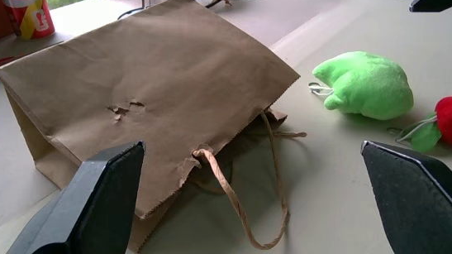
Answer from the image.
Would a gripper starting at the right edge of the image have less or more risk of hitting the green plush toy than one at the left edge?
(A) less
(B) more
(B)
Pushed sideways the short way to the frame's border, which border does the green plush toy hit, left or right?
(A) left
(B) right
(B)
